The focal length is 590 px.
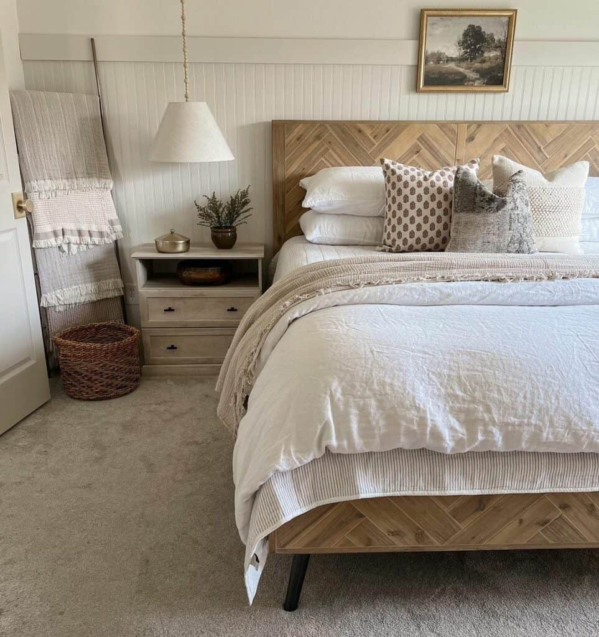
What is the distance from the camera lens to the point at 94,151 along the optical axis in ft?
10.1

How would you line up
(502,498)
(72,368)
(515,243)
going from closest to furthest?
(502,498), (515,243), (72,368)

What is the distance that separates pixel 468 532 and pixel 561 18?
9.20 ft

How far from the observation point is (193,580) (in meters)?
1.67

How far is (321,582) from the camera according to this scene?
1.66 meters

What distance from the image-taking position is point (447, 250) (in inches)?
95.6

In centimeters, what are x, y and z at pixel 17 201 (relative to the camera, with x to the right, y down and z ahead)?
(-119, -50, 252)

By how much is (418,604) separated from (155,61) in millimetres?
2794

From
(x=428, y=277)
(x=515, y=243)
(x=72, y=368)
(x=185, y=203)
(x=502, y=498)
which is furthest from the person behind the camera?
(x=185, y=203)

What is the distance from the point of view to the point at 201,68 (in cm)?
312

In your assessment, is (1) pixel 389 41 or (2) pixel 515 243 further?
(1) pixel 389 41

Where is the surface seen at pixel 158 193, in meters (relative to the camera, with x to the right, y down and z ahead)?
(-0.79, -0.69, 3.31)

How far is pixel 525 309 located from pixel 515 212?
830 mm

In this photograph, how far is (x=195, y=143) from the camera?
2816 mm

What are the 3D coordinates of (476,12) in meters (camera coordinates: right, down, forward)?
(0.90, -1.56, 3.04)

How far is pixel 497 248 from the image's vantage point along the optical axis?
233 centimetres

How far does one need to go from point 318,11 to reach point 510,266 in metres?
1.92

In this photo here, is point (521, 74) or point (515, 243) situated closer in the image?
point (515, 243)

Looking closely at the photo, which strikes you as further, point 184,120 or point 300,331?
point 184,120

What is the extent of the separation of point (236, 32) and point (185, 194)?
0.88m

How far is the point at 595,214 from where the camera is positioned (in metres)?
2.86

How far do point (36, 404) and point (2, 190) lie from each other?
956 mm

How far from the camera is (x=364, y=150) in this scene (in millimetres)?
3205
